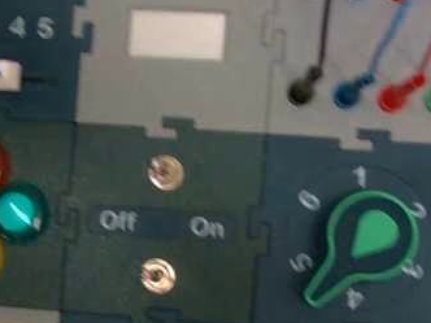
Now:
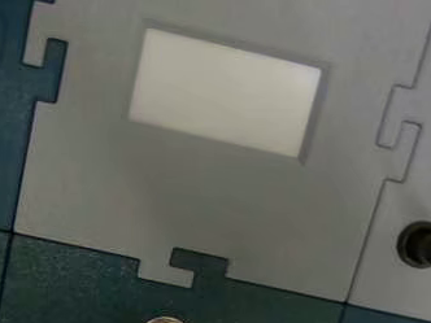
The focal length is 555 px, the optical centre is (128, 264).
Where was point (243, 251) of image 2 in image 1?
[202, 113]
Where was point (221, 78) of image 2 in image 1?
[173, 26]
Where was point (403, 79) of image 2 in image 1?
[268, 10]
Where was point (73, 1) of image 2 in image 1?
[93, 3]
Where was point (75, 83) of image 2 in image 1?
[99, 42]
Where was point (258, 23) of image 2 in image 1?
out of view
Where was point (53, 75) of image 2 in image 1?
[88, 40]
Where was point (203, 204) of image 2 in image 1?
[174, 91]
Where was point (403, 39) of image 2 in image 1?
out of view
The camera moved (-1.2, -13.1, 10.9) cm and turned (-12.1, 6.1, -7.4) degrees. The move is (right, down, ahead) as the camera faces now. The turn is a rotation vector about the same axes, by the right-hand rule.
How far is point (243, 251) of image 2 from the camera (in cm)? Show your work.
Match in image 1: (202, 113)
Lens distortion: small
Without the rotation = (202, 113) rotated by (12.1, -6.1, 7.4) degrees = (174, -12)
Parallax in y = -12 − 251 = -263 px
Pixels from centre = -12 − 264 = -276 px
Depth = (focal length × move down − pixels from centre × move ahead) / parallax = (555 × (-13.1) − (-276) × 10.9) / (-263) = (-7270.5 − (-3008.4)) / (-263) = -4262.1 / (-263) = 16.2 cm
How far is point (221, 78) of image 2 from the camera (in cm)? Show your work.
Match in image 1: (173, 26)
Lens distortion: small
Without the rotation = (173, 26) rotated by (12.1, -6.1, 7.4) degrees = (158, -121)
Parallax in y = -121 − 78 = -199 px
Pixels from centre = -121 − 264 = -385 px
Depth = (focal length × move down − pixels from centre × move ahead) / parallax = (555 × (-13.1) − (-385) × 10.9) / (-199) = (-7270.5 − (-4196.5)) / (-199) = -3074 / (-199) = 15.4 cm
